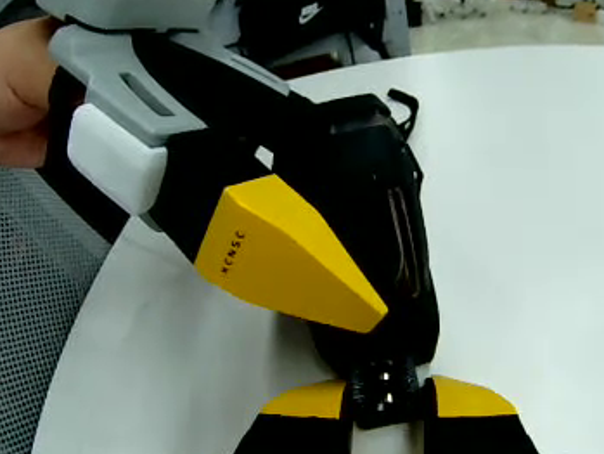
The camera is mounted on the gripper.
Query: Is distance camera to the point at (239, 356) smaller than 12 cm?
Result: no
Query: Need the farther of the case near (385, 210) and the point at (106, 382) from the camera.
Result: point at (106, 382)
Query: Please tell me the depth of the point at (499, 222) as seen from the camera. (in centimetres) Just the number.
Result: 18.5
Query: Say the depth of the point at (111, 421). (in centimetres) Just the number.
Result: 15.5
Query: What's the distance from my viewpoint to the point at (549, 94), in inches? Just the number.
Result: 10.9
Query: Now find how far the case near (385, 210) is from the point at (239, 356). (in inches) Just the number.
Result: 4.2
